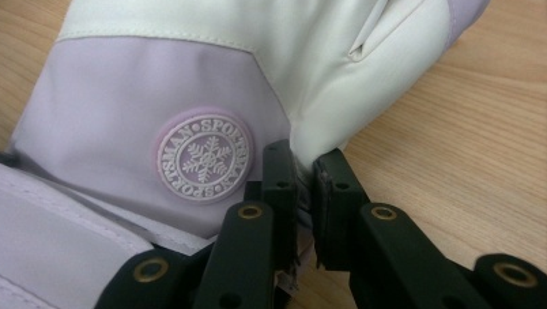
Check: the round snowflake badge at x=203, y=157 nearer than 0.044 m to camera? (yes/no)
No
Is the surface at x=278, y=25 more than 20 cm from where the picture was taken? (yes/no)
No
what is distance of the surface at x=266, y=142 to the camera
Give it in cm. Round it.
9 cm
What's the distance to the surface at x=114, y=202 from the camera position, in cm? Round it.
8 cm
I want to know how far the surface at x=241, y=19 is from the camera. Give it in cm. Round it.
8 cm
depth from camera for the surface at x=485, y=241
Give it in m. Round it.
0.11 m
